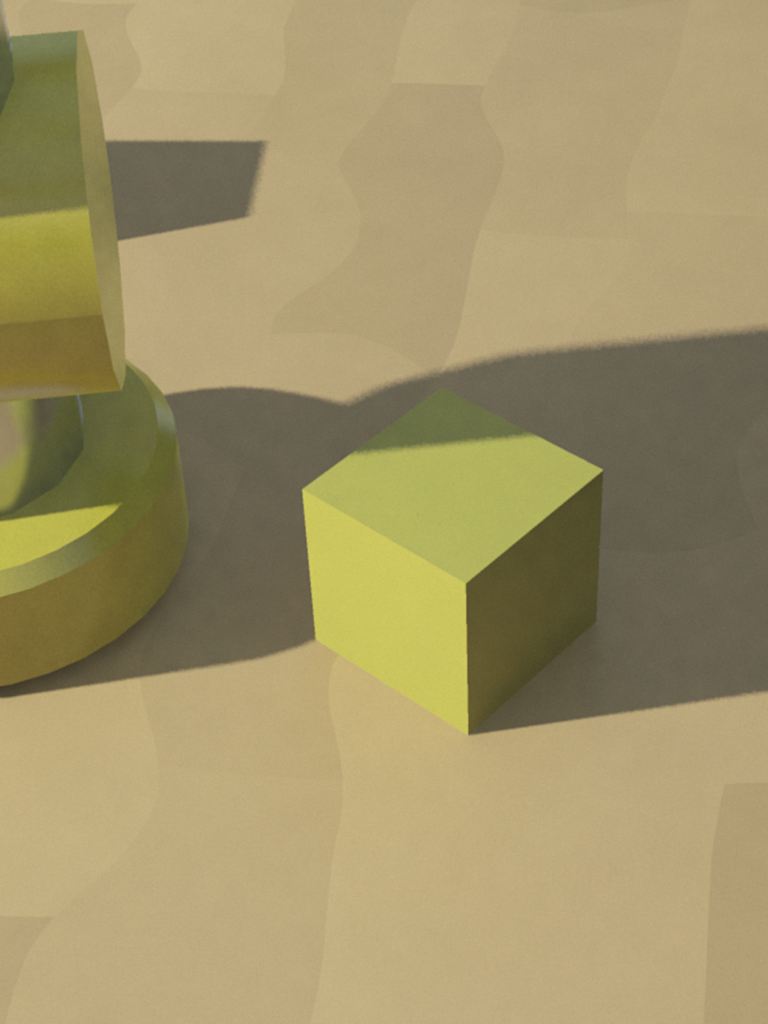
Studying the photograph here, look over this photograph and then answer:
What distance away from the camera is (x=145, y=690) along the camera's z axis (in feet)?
1.46

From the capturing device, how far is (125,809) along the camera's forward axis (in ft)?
1.37

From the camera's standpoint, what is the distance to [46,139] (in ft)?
1.26

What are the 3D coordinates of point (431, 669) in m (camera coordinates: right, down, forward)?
(0.010, 0.035, 0.426)

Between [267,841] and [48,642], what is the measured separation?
0.235ft

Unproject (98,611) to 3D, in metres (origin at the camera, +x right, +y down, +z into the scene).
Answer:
(-0.066, 0.023, 0.443)

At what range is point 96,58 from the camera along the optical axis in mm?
672

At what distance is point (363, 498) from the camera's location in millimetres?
420

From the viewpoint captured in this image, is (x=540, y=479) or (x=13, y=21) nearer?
(x=540, y=479)

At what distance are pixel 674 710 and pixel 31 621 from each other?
0.15 meters

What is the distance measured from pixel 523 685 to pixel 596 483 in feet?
0.17

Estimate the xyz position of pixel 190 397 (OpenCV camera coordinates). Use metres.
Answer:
(-0.053, -0.031, 0.526)

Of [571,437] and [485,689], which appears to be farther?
[571,437]

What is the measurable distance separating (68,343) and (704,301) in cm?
22.0

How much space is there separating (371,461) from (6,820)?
4.39 inches

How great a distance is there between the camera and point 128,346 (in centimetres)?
54.5

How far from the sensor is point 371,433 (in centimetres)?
51.1

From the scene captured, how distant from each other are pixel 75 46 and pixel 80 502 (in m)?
0.10

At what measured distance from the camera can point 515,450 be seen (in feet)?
1.41

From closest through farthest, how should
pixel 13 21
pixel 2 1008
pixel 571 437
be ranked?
pixel 2 1008, pixel 571 437, pixel 13 21

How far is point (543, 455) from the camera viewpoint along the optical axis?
0.43 meters

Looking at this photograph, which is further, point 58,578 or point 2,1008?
point 58,578

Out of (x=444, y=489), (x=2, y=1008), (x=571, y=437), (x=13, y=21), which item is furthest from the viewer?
(x=13, y=21)
